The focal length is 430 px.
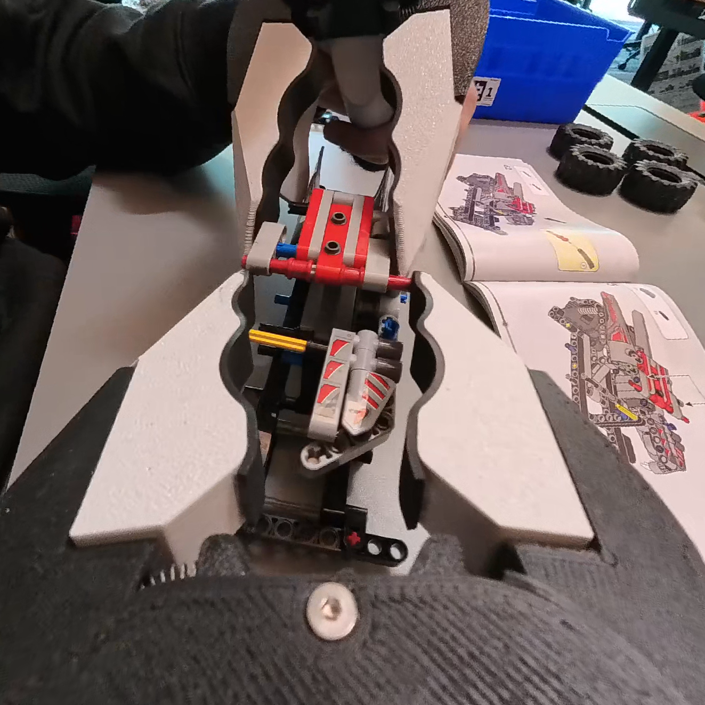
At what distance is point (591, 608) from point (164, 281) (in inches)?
9.71

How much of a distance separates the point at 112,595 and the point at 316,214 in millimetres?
127

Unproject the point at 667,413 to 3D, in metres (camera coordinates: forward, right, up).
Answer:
(0.239, 0.165, -0.029)

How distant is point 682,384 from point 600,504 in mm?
233

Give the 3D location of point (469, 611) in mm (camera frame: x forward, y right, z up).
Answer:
(54, 13, -29)

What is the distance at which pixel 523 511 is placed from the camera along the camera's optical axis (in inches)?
2.69

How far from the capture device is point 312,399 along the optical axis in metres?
0.147

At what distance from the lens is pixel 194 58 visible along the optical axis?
0.245 meters

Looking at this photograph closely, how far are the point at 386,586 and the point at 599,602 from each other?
0.027 metres

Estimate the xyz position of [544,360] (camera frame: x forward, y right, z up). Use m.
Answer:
(0.245, 0.105, -0.002)

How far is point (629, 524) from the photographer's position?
68mm

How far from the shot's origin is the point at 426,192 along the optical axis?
143 mm

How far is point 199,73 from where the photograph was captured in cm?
24.9

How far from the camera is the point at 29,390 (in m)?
0.202

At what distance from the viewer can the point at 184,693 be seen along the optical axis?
0.046 metres

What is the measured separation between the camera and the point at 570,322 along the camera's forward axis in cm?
26.1
